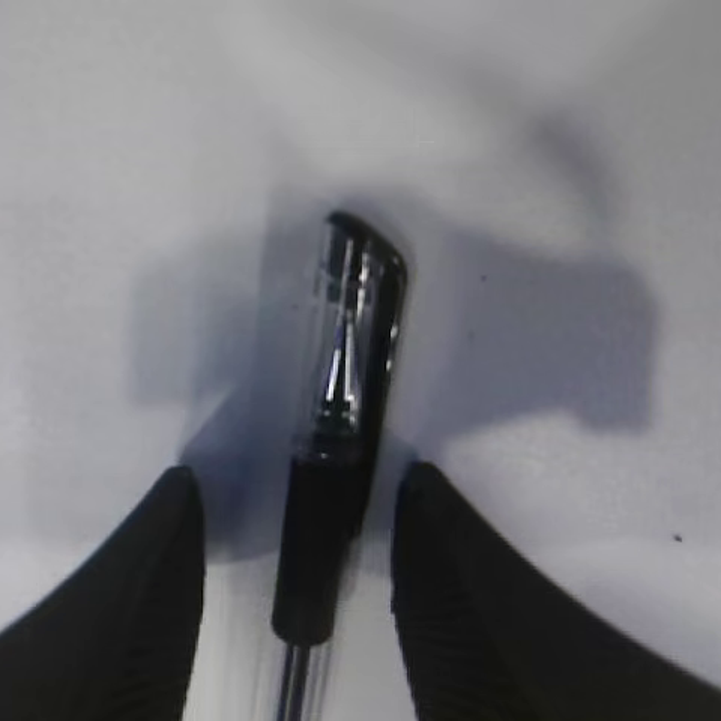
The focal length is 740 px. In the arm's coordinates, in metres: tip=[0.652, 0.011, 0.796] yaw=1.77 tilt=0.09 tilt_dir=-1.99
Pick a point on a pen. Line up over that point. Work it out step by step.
Pen: at (343, 407)
Where the gripper would land: (293, 486)
Error right in the picture ≈ 0.008 m
Error up in the picture ≈ 0.018 m
Picture right, in the arm's axes = (cos(yaw), sin(yaw)) = (cos(1.77), sin(1.77)) = (-0.198, 0.980)
Picture up, in the arm's axes = (-sin(yaw), cos(yaw)) = (-0.980, -0.198)
Move = error right × picture right + error up × picture up = 0.008 × (-0.198, 0.980) + 0.018 × (-0.980, -0.198) = (-0.019, 0.004) m
New position = tip + move = (0.652, 0.011) + (-0.019, 0.004) = (0.633, 0.015) m
Distance to move = √((-0.019)² + 0.004²) = 0.019 m
Lined up to begin with (within 0.02 m)? 0.019 < 0.02, so yes
